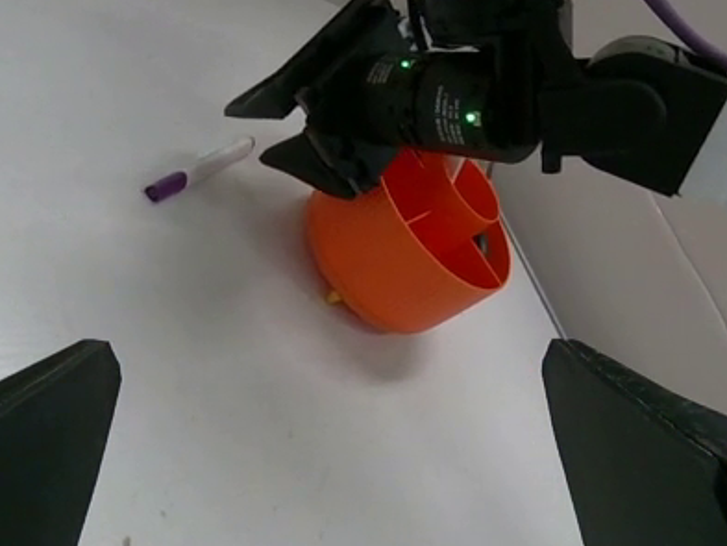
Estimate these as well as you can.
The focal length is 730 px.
Which one is less deep in the scene, the point at 296,100 or the point at 43,487?
The point at 43,487.

Depth-wise, the point at 319,36 or the point at 676,311: which comes first?
The point at 319,36.

Which is at less depth: the point at 650,454 or the point at 12,117?
The point at 650,454.

How far off is the point at 381,119 from whoever took this picture?
41.2 centimetres.

What's the straight distance from the point at 12,117 over to the point at 319,36?
18.3 centimetres.

Estimate the true distance between the point at 381,119 and the point at 296,100.
5.5 centimetres.

